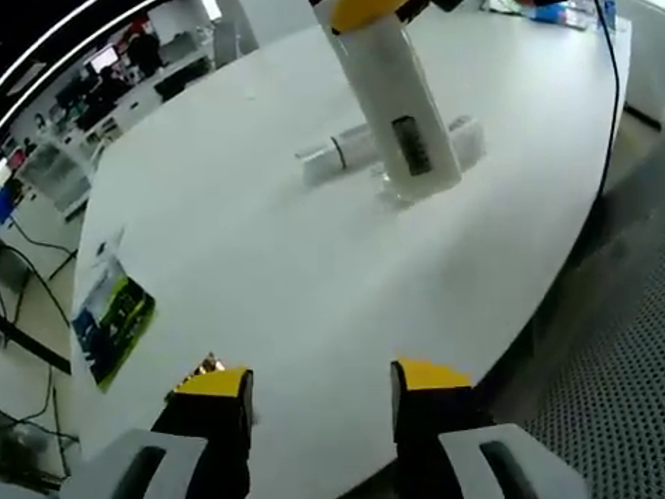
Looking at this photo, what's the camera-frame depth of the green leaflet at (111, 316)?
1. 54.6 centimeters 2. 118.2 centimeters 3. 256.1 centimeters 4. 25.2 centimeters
4

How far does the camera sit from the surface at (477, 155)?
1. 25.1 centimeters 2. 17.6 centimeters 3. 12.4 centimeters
1

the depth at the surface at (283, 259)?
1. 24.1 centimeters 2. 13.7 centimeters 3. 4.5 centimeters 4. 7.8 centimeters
1

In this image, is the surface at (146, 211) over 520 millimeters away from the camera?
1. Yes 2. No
2

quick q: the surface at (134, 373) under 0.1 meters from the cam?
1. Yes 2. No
2

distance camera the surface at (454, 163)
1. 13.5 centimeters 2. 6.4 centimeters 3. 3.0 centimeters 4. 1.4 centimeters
1

